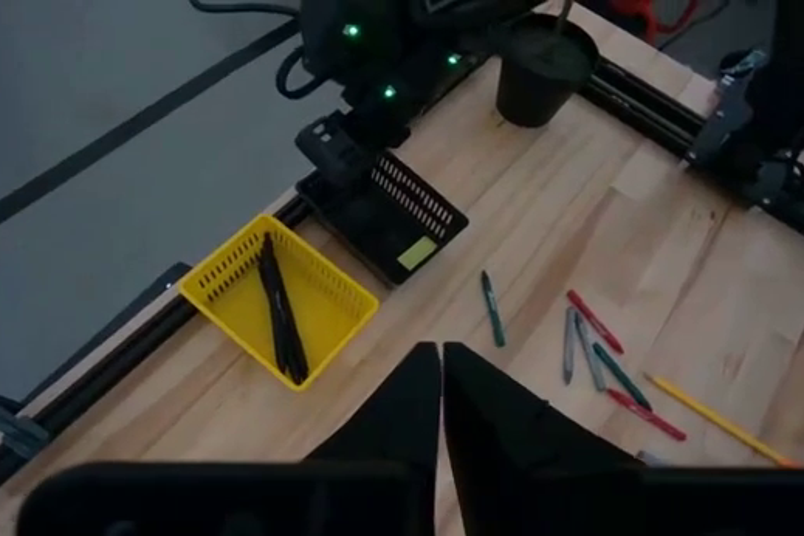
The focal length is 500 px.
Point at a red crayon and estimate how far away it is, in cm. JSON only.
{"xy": [572, 295], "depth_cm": 56.2}
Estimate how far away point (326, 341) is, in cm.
49.7
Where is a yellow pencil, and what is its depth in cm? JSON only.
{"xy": [662, 381], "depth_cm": 52.9}
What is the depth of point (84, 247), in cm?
137.1
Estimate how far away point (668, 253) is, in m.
0.610
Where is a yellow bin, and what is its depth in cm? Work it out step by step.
Pixel: (333, 307)
Endpoints: (220, 246), (340, 350)
Apparent span = sqrt((340 - 220)**2 + (350 - 246)**2) = 159 px
Physical span ~ 15.1 cm
Distance from the camera = focal length * physical span / apparent span = 500 * 15.1 / 159 = 47.5 cm
